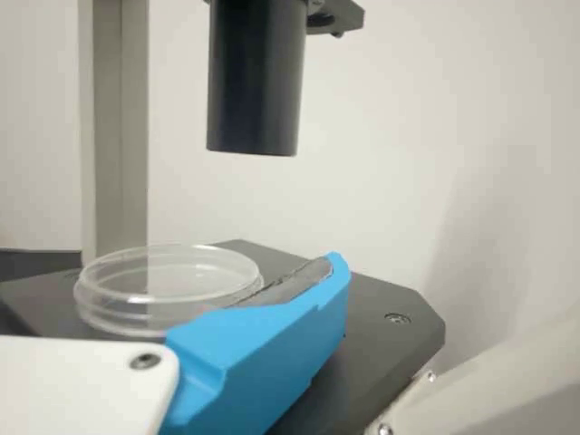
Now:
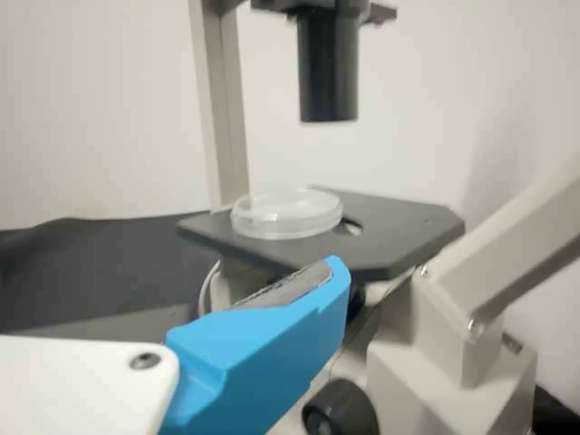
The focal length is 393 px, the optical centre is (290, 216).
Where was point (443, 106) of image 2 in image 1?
[421, 102]
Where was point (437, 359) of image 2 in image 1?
out of view
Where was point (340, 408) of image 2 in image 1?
out of view
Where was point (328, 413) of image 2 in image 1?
out of view
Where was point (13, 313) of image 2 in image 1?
out of view
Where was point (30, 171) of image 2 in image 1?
out of view
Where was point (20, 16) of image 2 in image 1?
out of view
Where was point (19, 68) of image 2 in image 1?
out of view
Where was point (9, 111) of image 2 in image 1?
out of view
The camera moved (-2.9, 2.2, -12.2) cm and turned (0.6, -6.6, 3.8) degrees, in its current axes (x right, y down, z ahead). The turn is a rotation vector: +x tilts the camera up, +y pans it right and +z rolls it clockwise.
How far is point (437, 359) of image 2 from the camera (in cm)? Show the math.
Same point in image 1: out of view, so can't triangulate
Depth ≈ 25.1 cm
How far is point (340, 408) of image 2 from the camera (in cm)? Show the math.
Same point in image 1: out of view, so can't triangulate
Depth ≈ 25.3 cm
